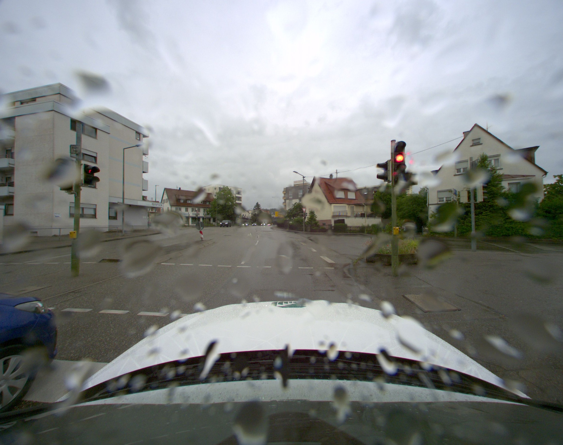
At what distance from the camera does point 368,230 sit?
25247 mm

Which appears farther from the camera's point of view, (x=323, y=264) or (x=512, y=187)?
(x=512, y=187)

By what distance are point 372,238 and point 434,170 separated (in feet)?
81.9

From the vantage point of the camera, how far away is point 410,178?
5.19 meters

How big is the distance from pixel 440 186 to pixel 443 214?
143 inches

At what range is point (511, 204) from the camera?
678 inches

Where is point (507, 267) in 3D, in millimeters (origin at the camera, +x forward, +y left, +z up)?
(5715, -6015, -1242)

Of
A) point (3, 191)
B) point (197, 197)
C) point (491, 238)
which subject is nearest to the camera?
point (491, 238)

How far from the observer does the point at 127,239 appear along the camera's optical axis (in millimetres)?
16826

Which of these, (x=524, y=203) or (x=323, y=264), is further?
(x=524, y=203)

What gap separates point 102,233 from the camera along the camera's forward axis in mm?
23864

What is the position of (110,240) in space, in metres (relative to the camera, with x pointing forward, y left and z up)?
(16.18, 13.43, -1.46)

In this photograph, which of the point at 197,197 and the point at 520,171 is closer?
the point at 520,171

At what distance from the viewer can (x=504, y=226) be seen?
17.4 meters

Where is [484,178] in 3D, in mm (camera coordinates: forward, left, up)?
(18542, -17505, 3695)

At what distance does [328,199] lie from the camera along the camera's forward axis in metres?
32.7

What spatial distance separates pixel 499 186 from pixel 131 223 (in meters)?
41.7

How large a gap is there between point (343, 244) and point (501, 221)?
14719mm

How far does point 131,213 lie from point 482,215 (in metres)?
40.5

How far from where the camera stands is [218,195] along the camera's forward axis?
238 ft

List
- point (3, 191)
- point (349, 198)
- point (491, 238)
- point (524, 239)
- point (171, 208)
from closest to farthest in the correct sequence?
point (524, 239) < point (491, 238) < point (3, 191) < point (349, 198) < point (171, 208)

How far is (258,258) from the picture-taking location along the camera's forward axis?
8557 millimetres

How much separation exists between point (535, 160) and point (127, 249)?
3248 centimetres
